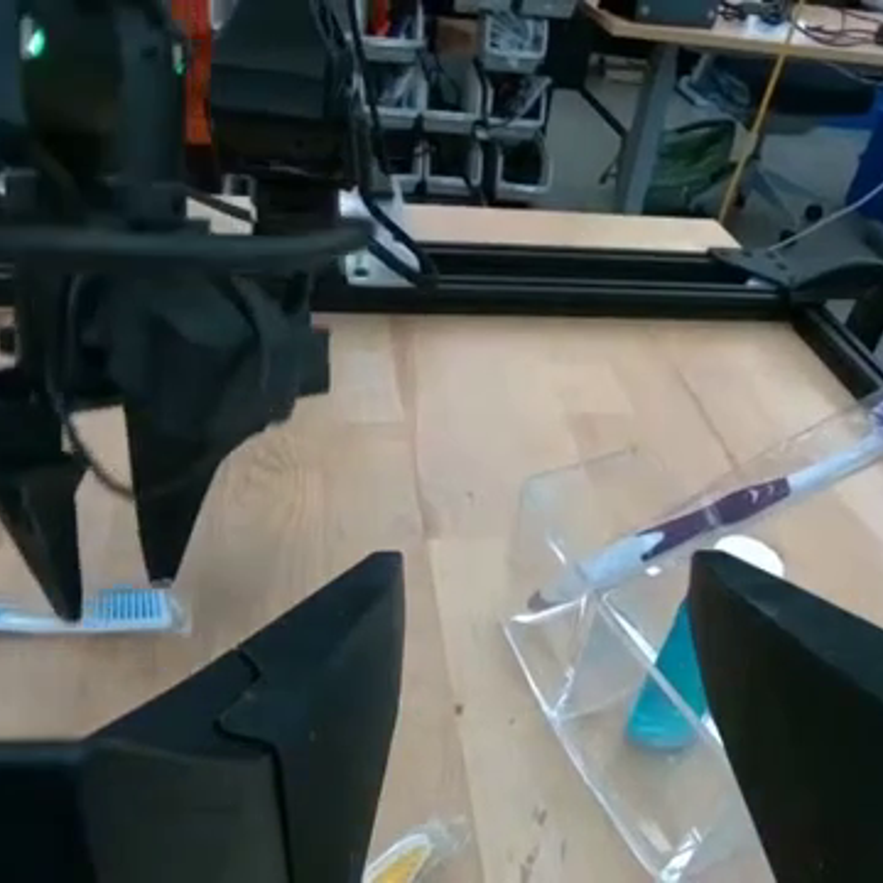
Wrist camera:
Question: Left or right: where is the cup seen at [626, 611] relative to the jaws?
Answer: Right.

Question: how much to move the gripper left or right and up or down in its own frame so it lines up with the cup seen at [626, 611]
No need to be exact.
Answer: Right by 6 centimeters and down by 14 centimeters.

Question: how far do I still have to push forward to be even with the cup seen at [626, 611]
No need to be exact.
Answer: 21 centimeters.

